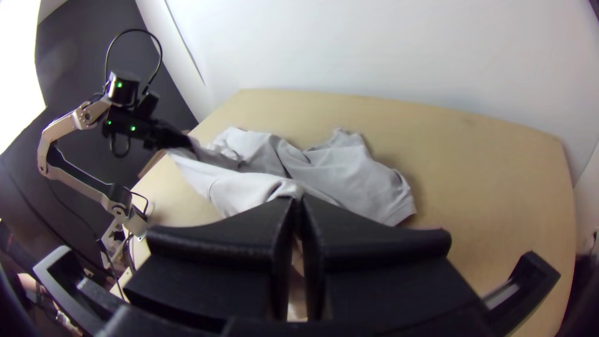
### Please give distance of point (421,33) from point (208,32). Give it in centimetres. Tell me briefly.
~84.3 centimetres

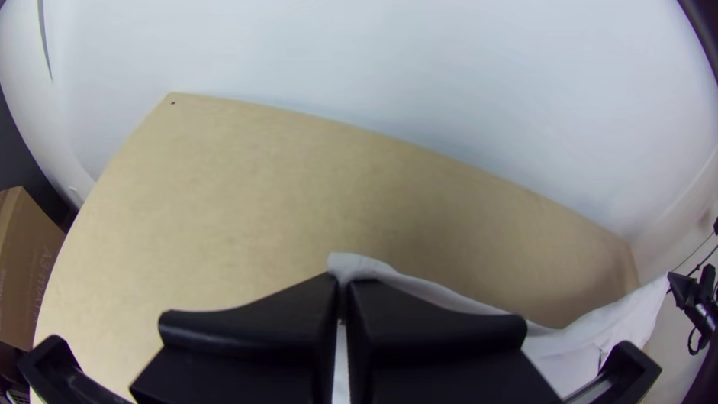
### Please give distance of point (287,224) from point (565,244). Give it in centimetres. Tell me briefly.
~43.9 centimetres

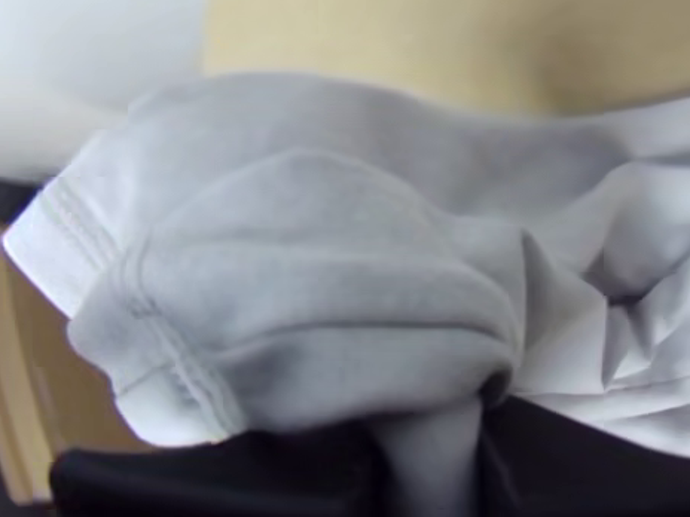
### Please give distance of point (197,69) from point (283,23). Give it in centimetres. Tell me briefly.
~41.5 centimetres

